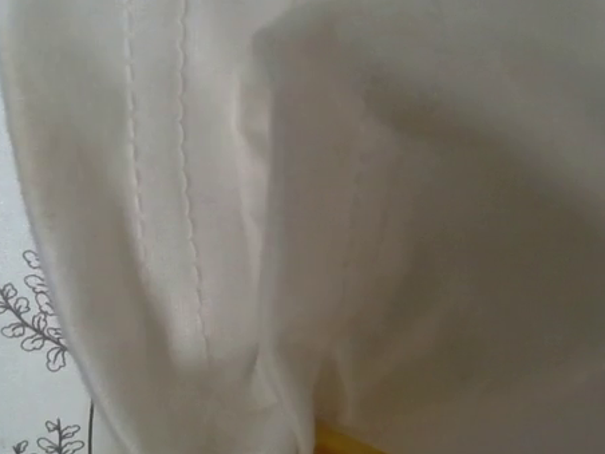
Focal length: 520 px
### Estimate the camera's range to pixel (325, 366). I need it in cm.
It's about 8.7 cm away.

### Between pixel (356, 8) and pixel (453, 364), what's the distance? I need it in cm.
About 6.1 cm.

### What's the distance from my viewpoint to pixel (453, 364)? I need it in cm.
I'd say 9.3 cm.

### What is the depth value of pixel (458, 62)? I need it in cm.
I'd estimate 8.4 cm.

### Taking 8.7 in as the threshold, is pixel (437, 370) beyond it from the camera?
No

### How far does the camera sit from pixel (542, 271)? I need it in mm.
Roughly 93 mm from the viewpoint.

